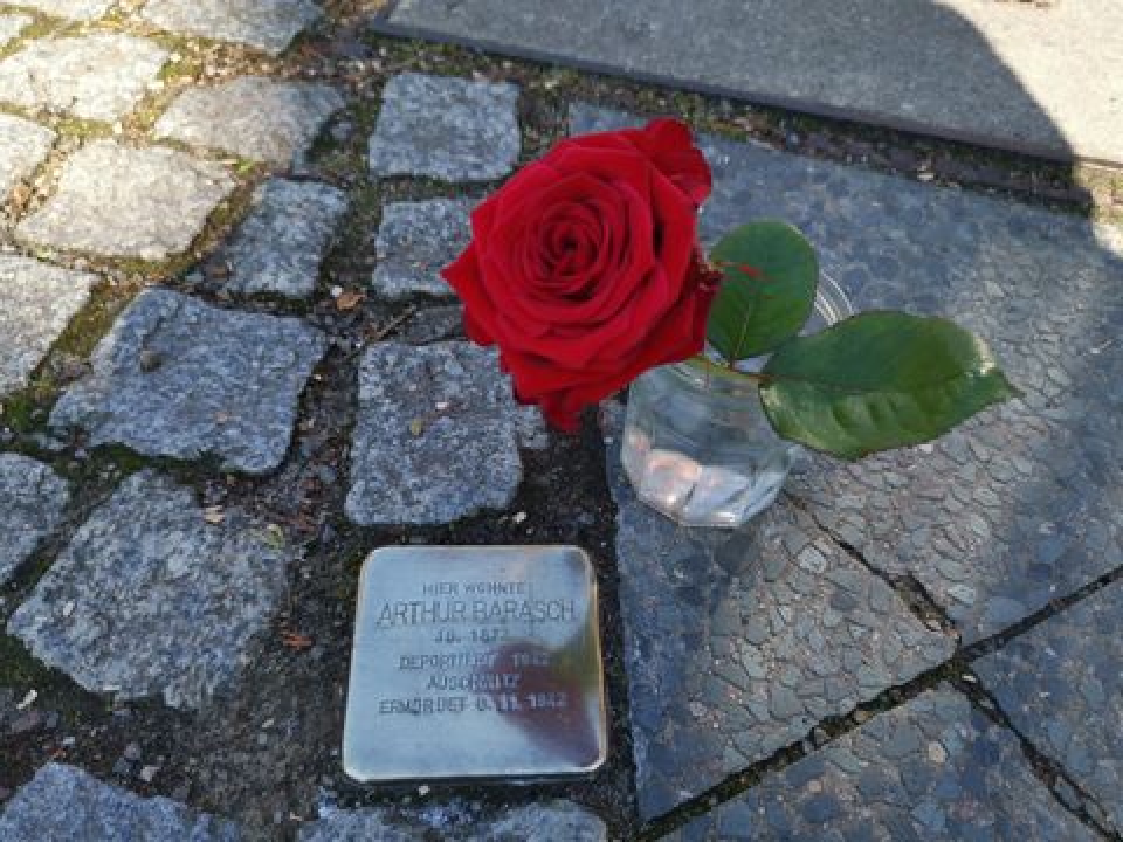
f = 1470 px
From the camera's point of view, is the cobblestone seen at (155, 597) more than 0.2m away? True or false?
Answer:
true
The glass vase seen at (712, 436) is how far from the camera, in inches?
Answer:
21.1in
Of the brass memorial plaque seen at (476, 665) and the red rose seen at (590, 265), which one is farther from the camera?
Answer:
the brass memorial plaque
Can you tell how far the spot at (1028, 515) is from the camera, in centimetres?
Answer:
60.5cm
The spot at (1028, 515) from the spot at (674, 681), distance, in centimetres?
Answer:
16.8cm
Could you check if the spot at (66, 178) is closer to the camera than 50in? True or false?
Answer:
true
